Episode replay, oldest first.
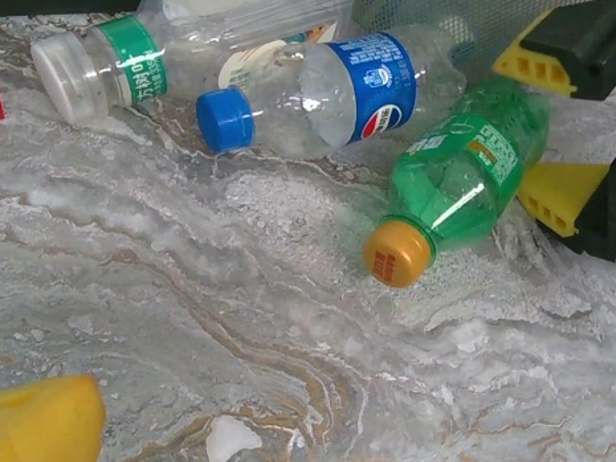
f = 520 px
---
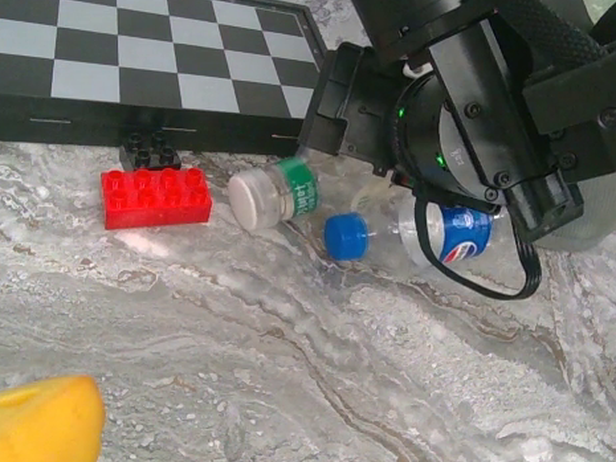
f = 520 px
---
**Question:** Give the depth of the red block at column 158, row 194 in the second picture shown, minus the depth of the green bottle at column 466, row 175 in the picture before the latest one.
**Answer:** 7 centimeters

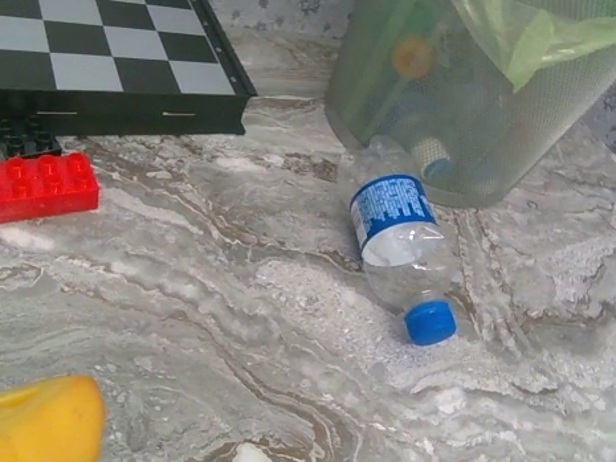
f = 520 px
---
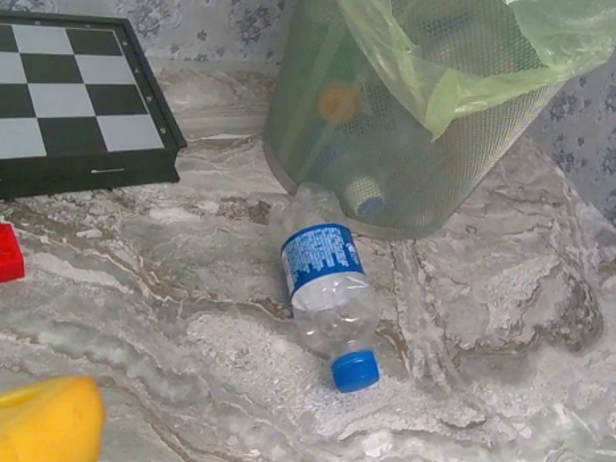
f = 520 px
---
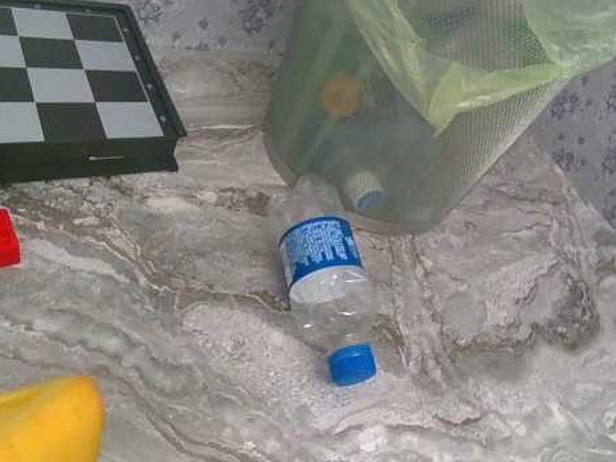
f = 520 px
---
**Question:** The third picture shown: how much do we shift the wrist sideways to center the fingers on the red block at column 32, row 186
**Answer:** left 19 centimeters

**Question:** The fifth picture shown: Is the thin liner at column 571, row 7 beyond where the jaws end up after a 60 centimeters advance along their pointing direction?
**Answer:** no

